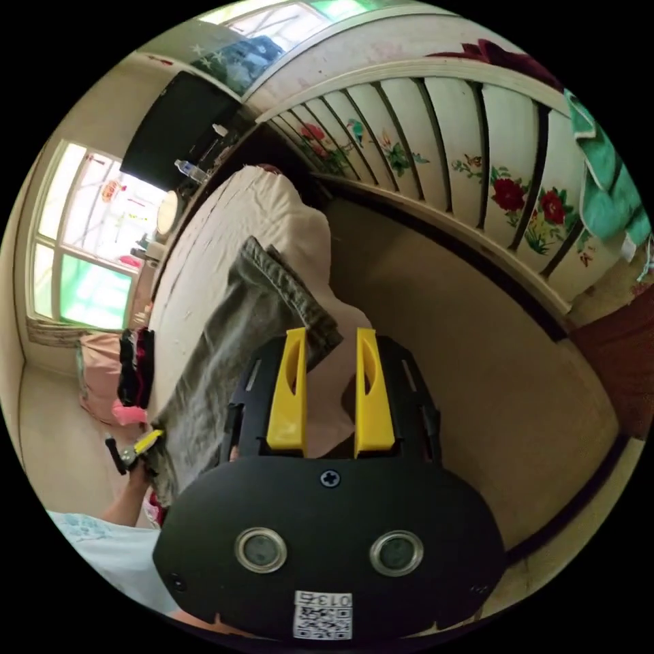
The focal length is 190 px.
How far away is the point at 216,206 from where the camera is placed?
0.47m

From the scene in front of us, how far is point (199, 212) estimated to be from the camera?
620mm

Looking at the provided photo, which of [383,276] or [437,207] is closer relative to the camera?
[437,207]

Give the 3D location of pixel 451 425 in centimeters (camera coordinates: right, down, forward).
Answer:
(50.2, 37.7, 63.0)

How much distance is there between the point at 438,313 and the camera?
754mm

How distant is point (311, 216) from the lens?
23.0 centimetres

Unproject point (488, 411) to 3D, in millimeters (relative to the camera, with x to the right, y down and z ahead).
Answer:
(638, 314, 562)

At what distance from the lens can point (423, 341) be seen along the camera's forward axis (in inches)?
30.28

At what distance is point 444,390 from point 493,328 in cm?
33.5

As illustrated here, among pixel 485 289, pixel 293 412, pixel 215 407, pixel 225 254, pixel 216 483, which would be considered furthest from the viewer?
pixel 485 289

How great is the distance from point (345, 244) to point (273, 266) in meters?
1.03

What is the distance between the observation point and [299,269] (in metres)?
0.21

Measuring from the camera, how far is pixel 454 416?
2.073 feet

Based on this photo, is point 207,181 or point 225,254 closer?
point 225,254

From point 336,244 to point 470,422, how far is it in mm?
1166

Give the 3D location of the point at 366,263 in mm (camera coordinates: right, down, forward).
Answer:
(205, -373, 983)

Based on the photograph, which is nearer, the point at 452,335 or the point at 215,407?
the point at 215,407

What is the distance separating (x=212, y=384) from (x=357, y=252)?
1.01m

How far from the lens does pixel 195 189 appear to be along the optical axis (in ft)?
2.93

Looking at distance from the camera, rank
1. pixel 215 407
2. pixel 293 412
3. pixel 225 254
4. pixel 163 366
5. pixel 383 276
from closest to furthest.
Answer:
pixel 293 412 → pixel 215 407 → pixel 225 254 → pixel 163 366 → pixel 383 276

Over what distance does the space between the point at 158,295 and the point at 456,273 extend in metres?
1.53

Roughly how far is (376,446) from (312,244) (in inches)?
9.19

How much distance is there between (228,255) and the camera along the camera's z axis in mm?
300
